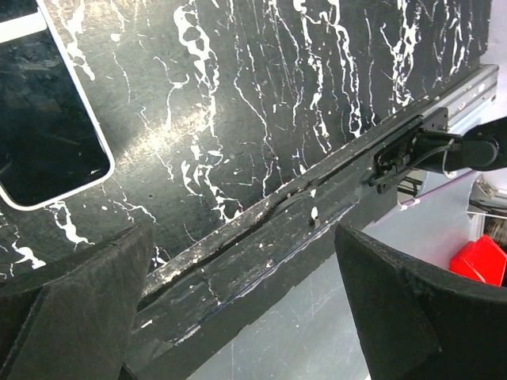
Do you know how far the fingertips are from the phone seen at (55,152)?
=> approximately 15.6 cm
